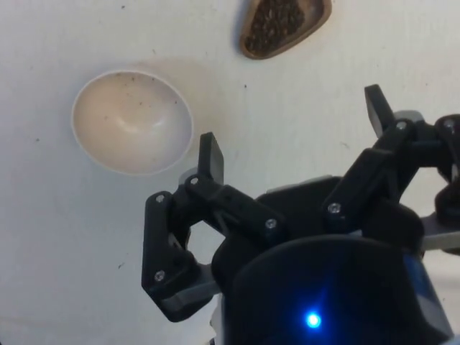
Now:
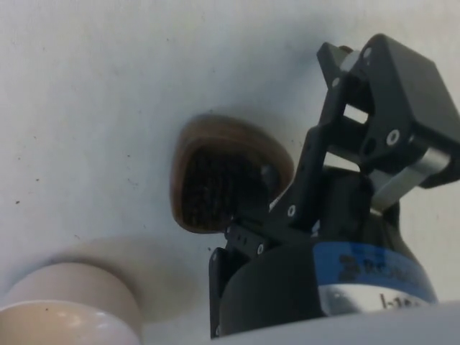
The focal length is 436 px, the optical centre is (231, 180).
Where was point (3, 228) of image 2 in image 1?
[101, 30]
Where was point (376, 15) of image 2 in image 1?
out of view
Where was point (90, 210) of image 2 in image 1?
[173, 28]
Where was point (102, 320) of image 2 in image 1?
[148, 135]
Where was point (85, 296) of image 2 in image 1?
[166, 81]
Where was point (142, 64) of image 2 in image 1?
out of view
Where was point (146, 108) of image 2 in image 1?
out of view
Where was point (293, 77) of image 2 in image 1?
out of view
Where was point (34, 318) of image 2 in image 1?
[96, 120]
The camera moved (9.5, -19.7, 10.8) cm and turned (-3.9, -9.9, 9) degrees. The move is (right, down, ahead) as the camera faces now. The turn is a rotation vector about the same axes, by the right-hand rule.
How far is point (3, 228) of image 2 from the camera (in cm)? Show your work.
Match in image 1: (101, 30)
Lens distortion: small
With the camera's turn undone = (101, 30) rotated by (3.9, 9.9, -9) degrees = (154, 19)
Parallax in y = 19 − 228 = -209 px
Pixels from centre = 19 − 180 = -161 px
Depth = (focal length × move down − pixels from centre × move ahead) ÷ parallax = (436 × (-19.7) − (-161) × 10.8) ÷ (-209) = (-8589.2 − (-1738.8)) ÷ (-209) = -6850.4 ÷ (-209) = 32.8 cm
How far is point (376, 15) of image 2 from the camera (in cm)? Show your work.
Match in image 1: out of view, so can't triangulate
Depth by eye ≈ 23.3 cm
